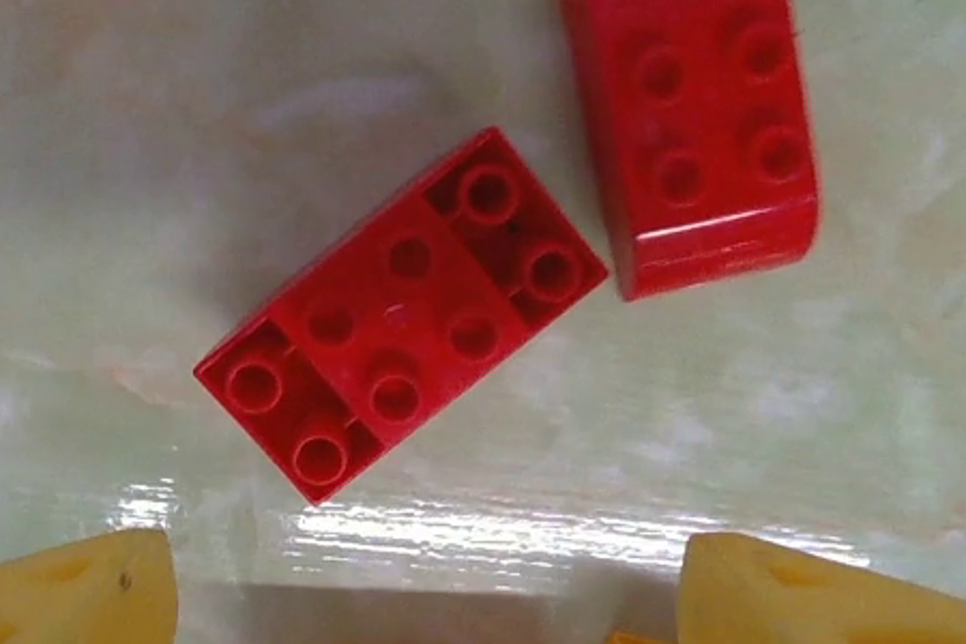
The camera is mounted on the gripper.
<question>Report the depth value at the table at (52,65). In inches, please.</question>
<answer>5.8</answer>
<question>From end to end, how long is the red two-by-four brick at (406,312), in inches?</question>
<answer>2.4</answer>
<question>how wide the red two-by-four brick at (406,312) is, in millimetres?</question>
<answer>32</answer>
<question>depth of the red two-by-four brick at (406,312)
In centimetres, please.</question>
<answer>13.6</answer>
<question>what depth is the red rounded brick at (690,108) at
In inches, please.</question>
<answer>5.2</answer>
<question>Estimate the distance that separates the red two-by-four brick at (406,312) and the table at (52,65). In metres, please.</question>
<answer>0.076</answer>
